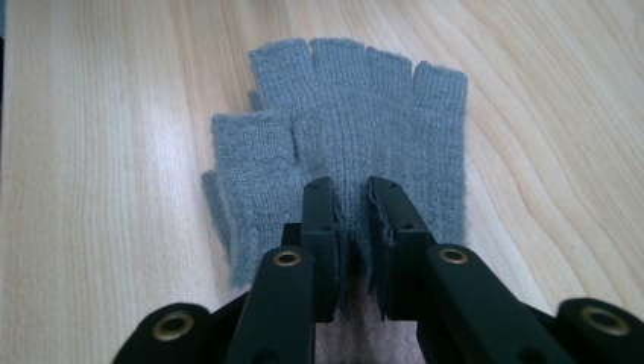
So how far away from us is the point at (587,119) in this picture?
17.5 centimeters

Can you tell me whether the point at (539,155) or the point at (381,156) is closer to the camera?
the point at (381,156)

Need the farther of the grey glove at (345,137) and the point at (324,272) from the camera.
the grey glove at (345,137)

Which sits in front relative to the camera, the point at (122,314) or the point at (430,317)?
the point at (430,317)

depth of the point at (445,234)
11.5 centimeters

